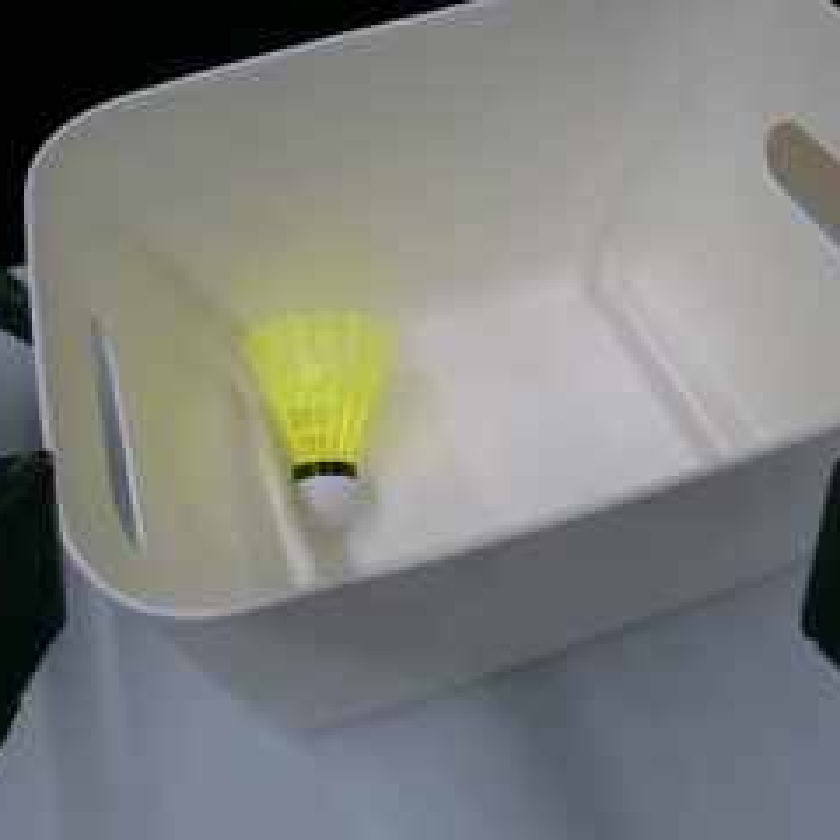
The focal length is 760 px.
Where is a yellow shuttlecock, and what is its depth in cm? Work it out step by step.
Location: (320, 411)
Edges: (316, 313), (316, 523)
Size in pixels = 523 - 313 = 210 px
True size ≈ 8.4 cm
Depth = focal length × true size / size in pixels = 760 × 8.4 / 210 = 30.4 cm
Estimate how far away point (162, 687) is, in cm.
28.7
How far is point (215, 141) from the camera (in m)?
0.264
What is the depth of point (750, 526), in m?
0.209
